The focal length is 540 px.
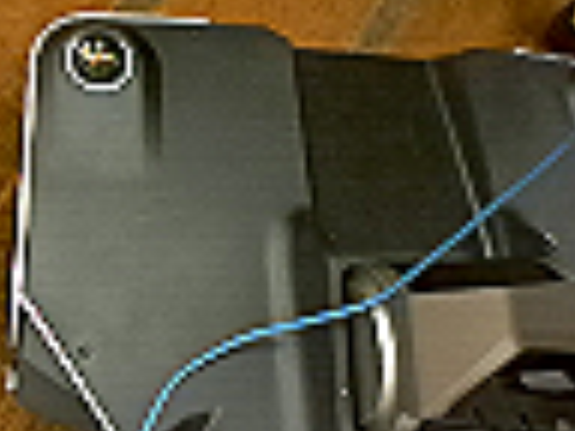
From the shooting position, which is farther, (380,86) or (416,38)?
(416,38)

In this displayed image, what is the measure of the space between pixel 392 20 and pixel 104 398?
737 mm

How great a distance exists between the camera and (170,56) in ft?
1.562

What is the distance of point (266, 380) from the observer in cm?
41.5

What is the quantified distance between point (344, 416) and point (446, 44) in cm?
71.6

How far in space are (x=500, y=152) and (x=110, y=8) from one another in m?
0.568

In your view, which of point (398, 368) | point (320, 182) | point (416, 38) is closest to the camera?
point (398, 368)

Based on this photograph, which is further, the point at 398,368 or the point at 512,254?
the point at 512,254

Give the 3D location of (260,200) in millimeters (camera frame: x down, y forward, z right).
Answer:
(-13, 457, -22)

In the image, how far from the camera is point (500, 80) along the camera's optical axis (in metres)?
0.574

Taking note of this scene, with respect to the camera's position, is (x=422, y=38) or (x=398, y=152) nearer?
(x=398, y=152)

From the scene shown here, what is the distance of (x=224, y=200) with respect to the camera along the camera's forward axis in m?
0.452

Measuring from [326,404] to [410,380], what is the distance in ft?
0.244

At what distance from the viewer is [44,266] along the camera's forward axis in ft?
1.374

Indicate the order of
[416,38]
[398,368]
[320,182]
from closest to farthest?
[398,368]
[320,182]
[416,38]

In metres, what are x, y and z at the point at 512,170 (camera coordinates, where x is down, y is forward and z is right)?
(-0.046, 0.551, 0.229)

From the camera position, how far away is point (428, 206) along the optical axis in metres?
0.545

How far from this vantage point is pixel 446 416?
1.116 feet

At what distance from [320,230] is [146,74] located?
20.0cm

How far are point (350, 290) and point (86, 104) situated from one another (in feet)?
0.855

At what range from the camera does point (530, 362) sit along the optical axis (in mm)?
299

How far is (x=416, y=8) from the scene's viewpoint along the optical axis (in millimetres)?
904

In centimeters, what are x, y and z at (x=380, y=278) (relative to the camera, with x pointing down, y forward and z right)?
(4.7, 40.7, 7.0)
